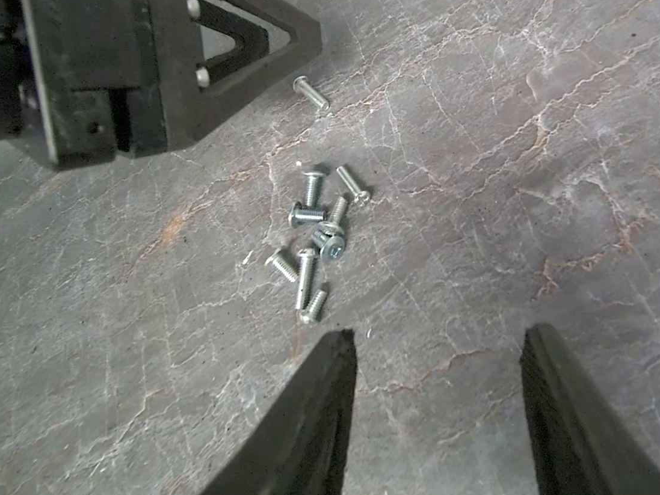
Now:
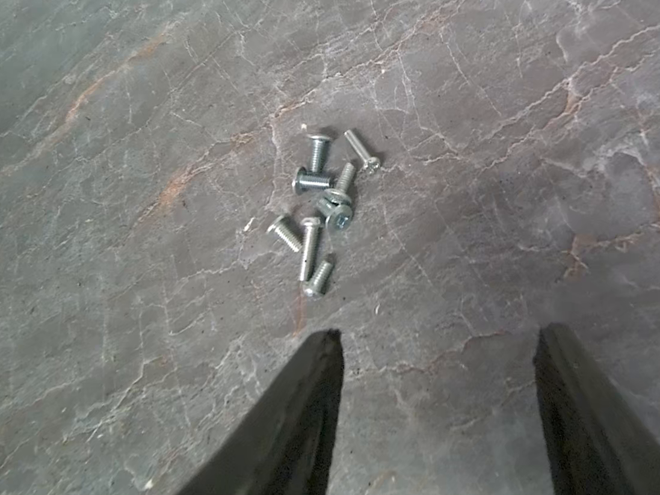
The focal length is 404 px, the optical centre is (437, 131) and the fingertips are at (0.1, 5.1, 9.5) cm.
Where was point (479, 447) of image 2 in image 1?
[465, 457]
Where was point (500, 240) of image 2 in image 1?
[480, 264]
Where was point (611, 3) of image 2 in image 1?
[573, 46]
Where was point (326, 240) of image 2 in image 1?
[321, 270]
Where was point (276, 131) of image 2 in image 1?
[272, 168]
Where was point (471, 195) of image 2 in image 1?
[453, 223]
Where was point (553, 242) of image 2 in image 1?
[527, 264]
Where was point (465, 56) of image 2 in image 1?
[446, 96]
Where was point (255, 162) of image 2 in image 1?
[253, 198]
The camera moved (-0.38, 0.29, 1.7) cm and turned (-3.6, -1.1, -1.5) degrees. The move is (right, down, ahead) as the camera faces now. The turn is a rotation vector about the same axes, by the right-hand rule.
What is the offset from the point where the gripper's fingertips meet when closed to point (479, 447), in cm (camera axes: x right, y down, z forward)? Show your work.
In image 1: (465, 457)
Lens distortion: small
Corrected for the turn = (465, 457) rotated by (3.6, 1.1, 1.5) degrees = (463, 418)
Disparity in y = 418 - 447 = -29 px
Pixels from centre = 418 - 131 = 287 px
Depth = (focal length · move down - pixels from centre · move ahead) / disparity = (404 · 0.29 - 287 · 1.7) / (-29) = (117.16 - 487.9) / (-29) = -370.74 / (-29) = 12.8 cm
Right of the camera ≈ 1.3 cm
Down from the camera ≈ 9.3 cm
From the fingertips = (right, down, depth) - fingertips = (1.3, 9.3, 12.8) - (0.1, 5.1, 9.5) = (1.2, 4.2, 3.3) cm
Between the fingers? no
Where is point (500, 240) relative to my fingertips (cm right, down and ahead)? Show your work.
In image 1: (480, 264)
Lens distortion: small
Corrected for the turn = (480, 264) rotated by (3.6, 1.1, 1.5) degrees = (484, 238)
Disparity in x = 484 - 500 = -16 px
Pixels from centre = 484 - 437 = 47 px
Depth = (focal length · move right - pixels from centre · move ahead) / disparity = (404 · (-0.38) - 47 · 1.7) / (-16) = (-153.52 - 79.9) / (-16) = -233.42 / (-16) = 14.6 cm
Right of the camera ≈ 2.3 cm
Down from the camera ≈ 3.7 cm
From the fingertips = (right, down, depth) - fingertips = (2.3, 3.7, 14.6) - (0.1, 5.1, 9.5) = (2.2, -1.4, 5.1) cm
Between the fingers? no
